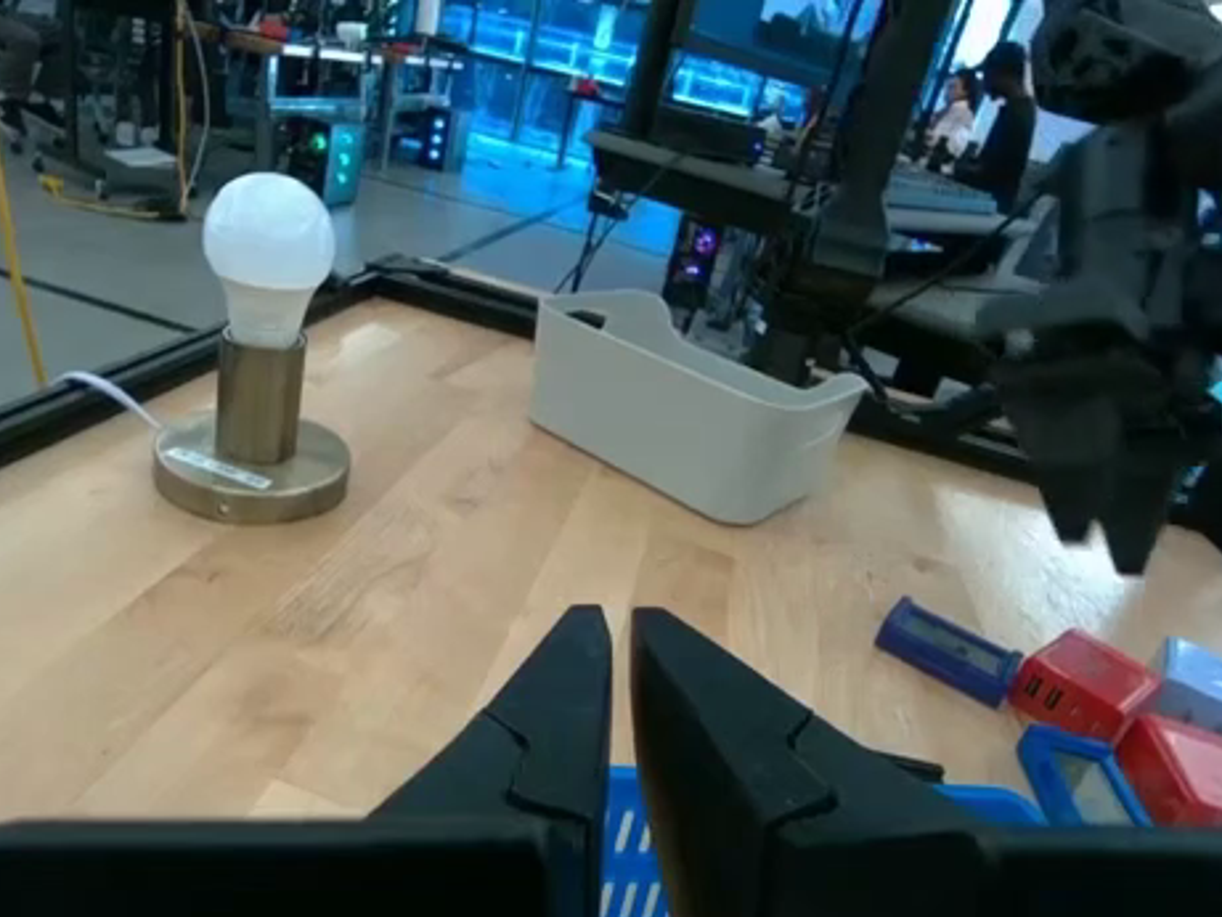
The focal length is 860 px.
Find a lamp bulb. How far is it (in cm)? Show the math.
Location: (269, 239)
Opposite edges: (270, 173), (270, 345)
Span in the image = 345 − 173 = 172 px
True span ≈ 7.7 cm
Distance = focal length × true span / span in the image = 860 × 7.7 / 172 = 38.5 cm
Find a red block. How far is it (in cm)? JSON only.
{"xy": [1080, 690], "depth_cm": 38.2}
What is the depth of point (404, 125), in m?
4.136
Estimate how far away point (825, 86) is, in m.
1.136
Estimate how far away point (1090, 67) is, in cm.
41.0
